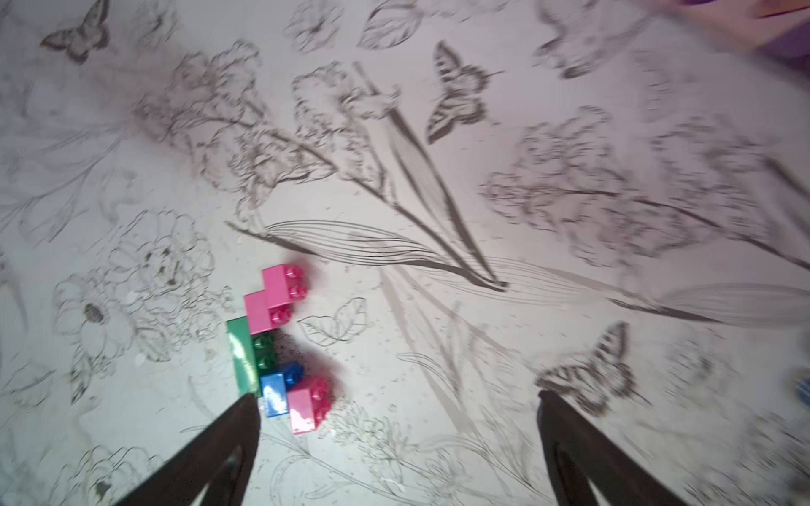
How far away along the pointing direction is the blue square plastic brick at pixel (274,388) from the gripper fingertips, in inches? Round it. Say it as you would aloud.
Four inches.
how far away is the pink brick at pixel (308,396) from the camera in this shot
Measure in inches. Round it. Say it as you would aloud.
Nine inches.
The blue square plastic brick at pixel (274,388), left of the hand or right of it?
Left.
